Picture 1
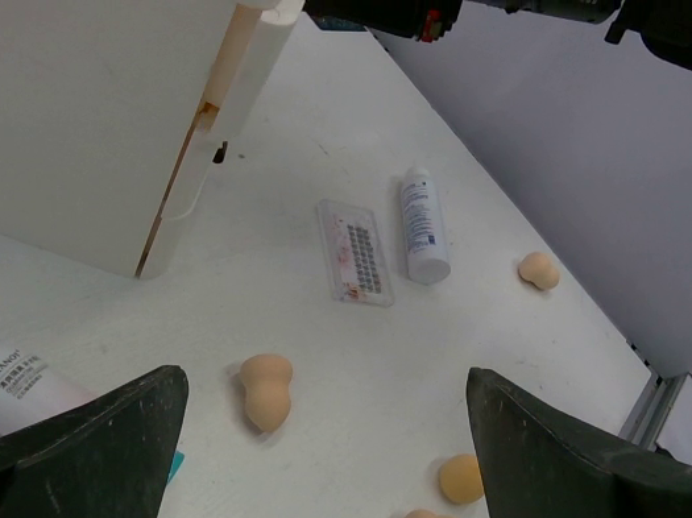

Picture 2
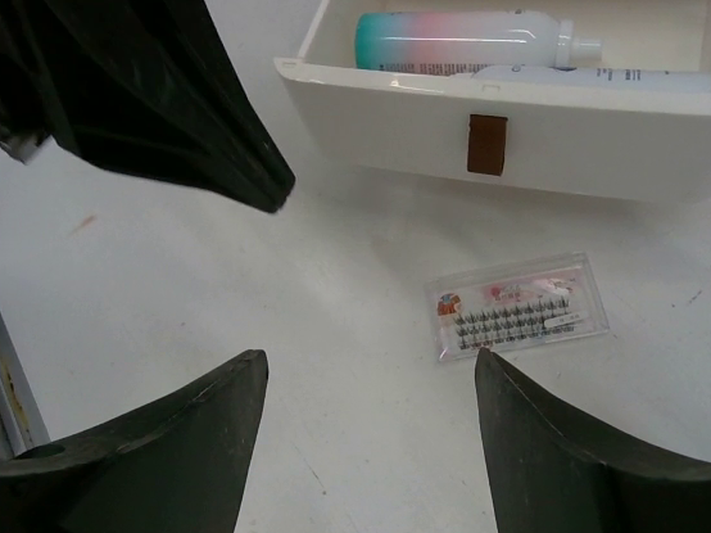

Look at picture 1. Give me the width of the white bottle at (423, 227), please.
4.4 centimeters
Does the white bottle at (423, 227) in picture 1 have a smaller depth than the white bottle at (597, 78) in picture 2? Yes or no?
no
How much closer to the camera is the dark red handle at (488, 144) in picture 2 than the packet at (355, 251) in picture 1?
25.3 centimeters
